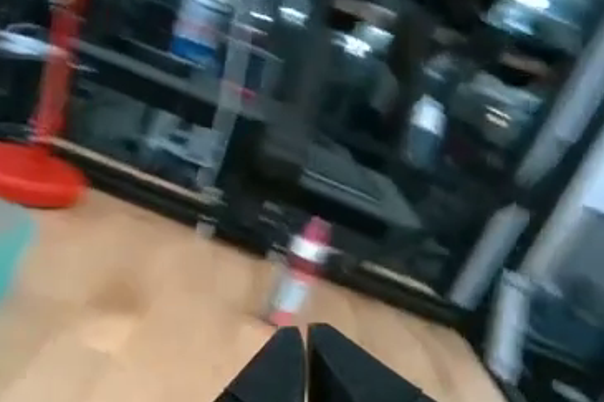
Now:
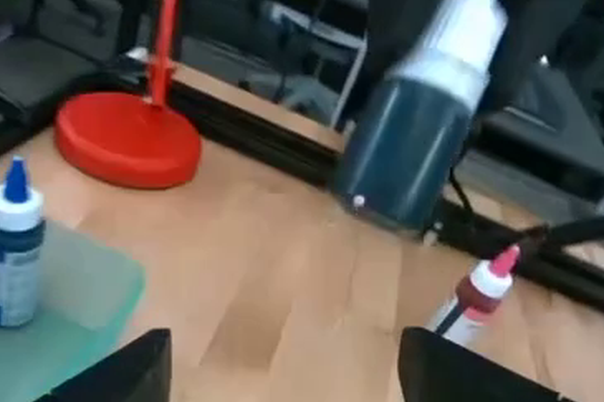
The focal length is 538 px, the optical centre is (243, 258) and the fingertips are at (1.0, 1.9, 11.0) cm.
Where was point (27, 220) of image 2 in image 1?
out of view
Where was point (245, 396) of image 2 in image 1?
[118, 327]
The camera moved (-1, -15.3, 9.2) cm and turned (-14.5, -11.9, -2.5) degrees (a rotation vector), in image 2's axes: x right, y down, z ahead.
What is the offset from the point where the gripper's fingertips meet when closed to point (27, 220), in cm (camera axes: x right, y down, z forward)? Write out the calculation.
In image 1: out of view, so can't triangulate
Depth ≈ 29.9 cm
Right of the camera = (x - centre x) * depth / focal length = (27 - 243) * 29.9 / 538 = -12.0 cm
Down from the camera = (y - centre y) * depth / focal length = (220 - 258) * 29.9 / 538 = -2.1 cm
Offset = (right, down, depth) - fingertips = (-12.0, -2.1, 29.9) - (1.0, 1.9, 11.0) = (-13.0, -4.0, 18.9) cm
Would the fingertips close on that exact spot? no
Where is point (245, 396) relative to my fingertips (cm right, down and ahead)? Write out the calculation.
In image 1: (118, 327)
Lens distortion: small
Without the rotation = (118, 327) rotated by (14.5, 11.9, 2.5) degrees = (233, 187)
Shift in y = 187 - 396 = -209 px
Pixels from centre = 187 - 258 = -71 px
Depth = (focal length * move down - pixels from centre * move ahead) / shift = (538 * (-15.3) - (-71) * 9.2) / (-209) = (-8231.4 - (-653.2)) / (-209) = -7578.2 / (-209) = 36.3 cm
Right of the camera = (x - centre x) * depth / focal length = (245 - 243) * 36.3 / 538 = 0.1 cm
Down from the camera = (y - centre y) * depth / focal length = (396 - 258) * 36.3 / 538 = 9.3 cm
Offset = (right, down, depth) - fingertips = (0.1, 9.3, 36.3) - (1.0, 1.9, 11.0) = (-0.9, 7.4, 25.3) cm
Would the fingertips close on that exact spot? no
